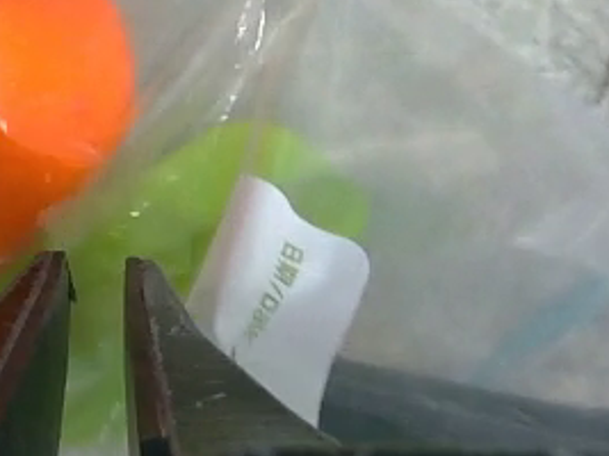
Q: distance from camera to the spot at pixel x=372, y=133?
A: About 26.6cm.
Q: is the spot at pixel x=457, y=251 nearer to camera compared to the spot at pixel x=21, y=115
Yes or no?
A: No.
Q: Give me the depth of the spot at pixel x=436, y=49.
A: About 27.5cm.
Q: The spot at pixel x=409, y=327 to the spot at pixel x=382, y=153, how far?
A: About 5.4cm.
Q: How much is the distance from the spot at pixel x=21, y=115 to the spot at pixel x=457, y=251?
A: About 17.7cm.
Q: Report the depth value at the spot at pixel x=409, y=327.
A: About 28.4cm.
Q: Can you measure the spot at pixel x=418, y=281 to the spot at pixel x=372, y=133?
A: About 5.1cm.
